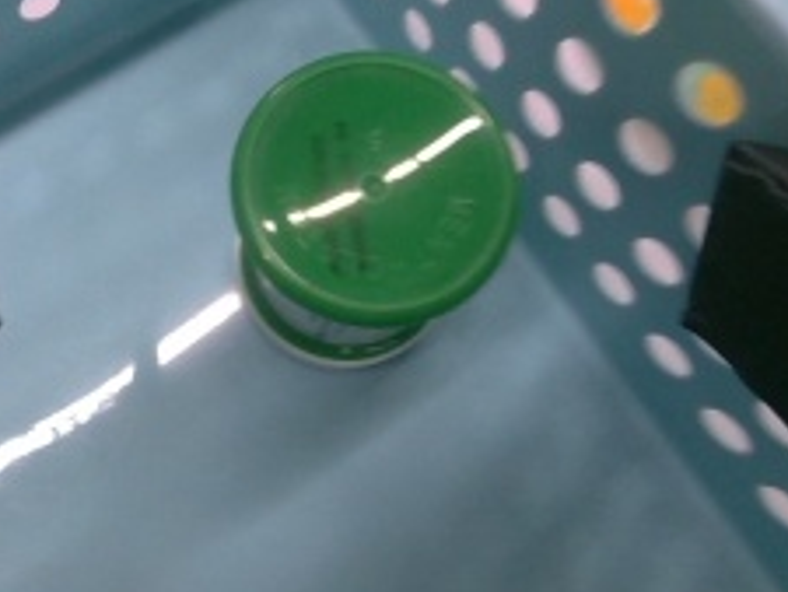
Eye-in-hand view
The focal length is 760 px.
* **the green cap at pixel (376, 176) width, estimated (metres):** 0.04
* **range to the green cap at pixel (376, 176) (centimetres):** 10
